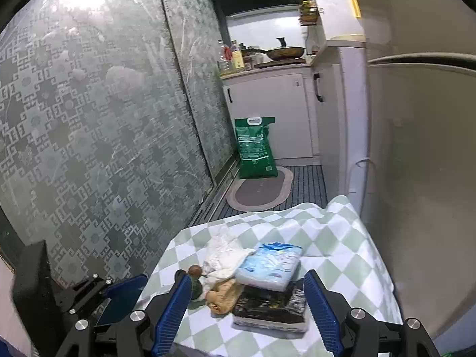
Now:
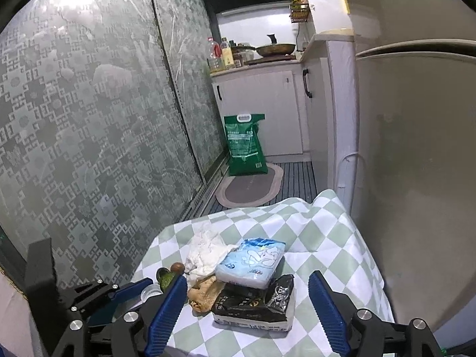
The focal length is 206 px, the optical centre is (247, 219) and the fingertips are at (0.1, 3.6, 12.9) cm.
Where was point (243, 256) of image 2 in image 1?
[262, 259]
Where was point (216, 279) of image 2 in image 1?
[235, 282]
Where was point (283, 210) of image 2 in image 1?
[298, 215]
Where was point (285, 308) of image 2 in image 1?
[303, 310]
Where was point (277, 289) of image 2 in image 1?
[295, 292]
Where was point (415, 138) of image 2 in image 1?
[426, 146]
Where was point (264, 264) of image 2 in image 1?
[283, 268]
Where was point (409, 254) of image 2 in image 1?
[418, 258]
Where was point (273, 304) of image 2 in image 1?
[291, 306]
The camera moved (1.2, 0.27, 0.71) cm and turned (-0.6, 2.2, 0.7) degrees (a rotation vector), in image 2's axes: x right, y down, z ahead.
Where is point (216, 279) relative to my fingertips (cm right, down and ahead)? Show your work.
In image 1: (235, 282)
Lens distortion: small
Without the rotation = (235, 282) rotated by (0.6, -2.2, -0.7) degrees = (228, 280)
Parallax in x = 228 - 216 = 12 px
Pixels from centre = 228 - 247 = -19 px
Depth = (focal length * move right - pixels from centre * move ahead) / parallax = (206 * 1.2 - (-19) * 0.71) / 12 = (247.2 - (-13.49)) / 12 = 260.69 / 12 = 21.7 cm
Right of the camera ≈ -3.4 cm
Down from the camera ≈ 6.6 cm
From the fingertips = (right, down, depth) - fingertips = (-3.4, 6.6, 21.7) - (0.1, 3.6, 12.9) = (-3.5, 3.0, 8.8) cm
Would closing now pinch that exact spot? no
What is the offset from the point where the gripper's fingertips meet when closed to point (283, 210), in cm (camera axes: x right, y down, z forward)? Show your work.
In image 1: (298, 215)
Lens distortion: small
Without the rotation = (298, 215) rotated by (0.6, -2.2, -0.7) degrees = (290, 212)
Parallax in x = 290 - 283 = 7 px, too small to triangulate
Depth ≈ 29.1 cm
Right of the camera = (x - centre x) * depth / focal length = (283 - 247) * 29.1 / 206 = 5.1 cm
Down from the camera = (y - centre y) * depth / focal length = (210 - 219) * 29.1 / 206 = -1.3 cm
From the fingertips = (right, down, depth) - fingertips = (5.1, -1.3, 29.1) - (0.1, 3.6, 12.9) = (5.0, -4.9, 16.2) cm
Would closing now pinch that exact spot? no
